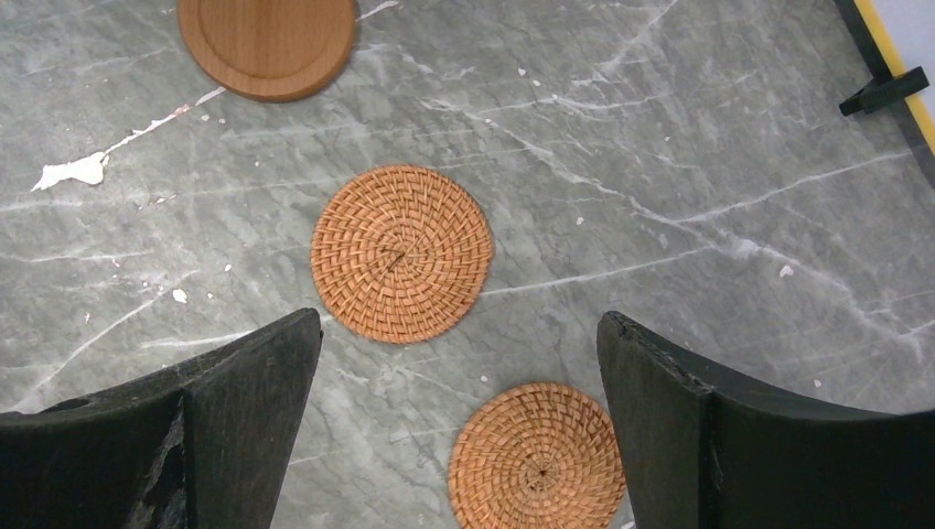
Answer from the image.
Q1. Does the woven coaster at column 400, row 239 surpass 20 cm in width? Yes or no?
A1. no

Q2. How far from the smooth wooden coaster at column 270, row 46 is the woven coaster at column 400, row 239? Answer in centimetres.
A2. Roughly 12.4 cm.

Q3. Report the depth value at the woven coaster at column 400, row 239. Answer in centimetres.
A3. It's about 26.4 cm away.

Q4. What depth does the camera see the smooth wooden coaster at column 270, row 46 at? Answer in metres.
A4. It's about 0.254 m away.

